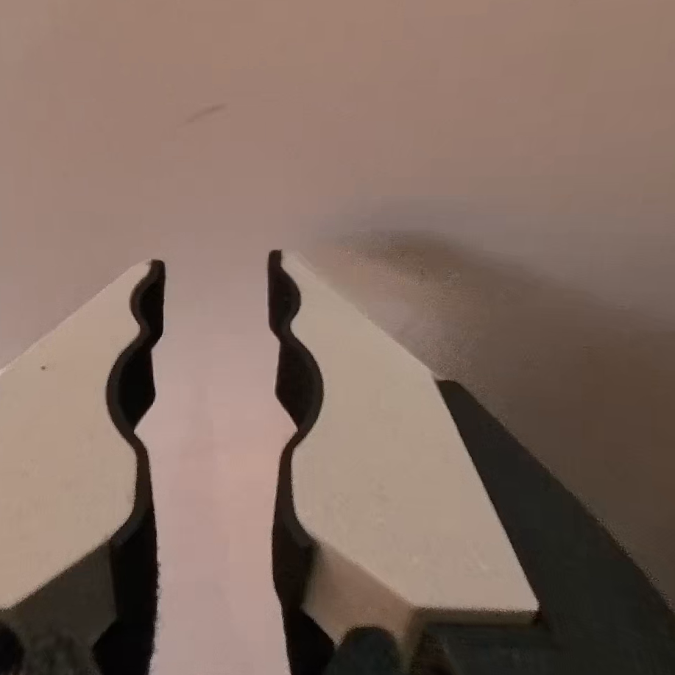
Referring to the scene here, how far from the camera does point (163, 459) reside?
0.21 meters

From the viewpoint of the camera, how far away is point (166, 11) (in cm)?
19.3

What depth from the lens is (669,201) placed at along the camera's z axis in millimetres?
126

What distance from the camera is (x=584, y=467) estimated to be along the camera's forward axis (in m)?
0.14

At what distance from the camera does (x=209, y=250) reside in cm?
18.9
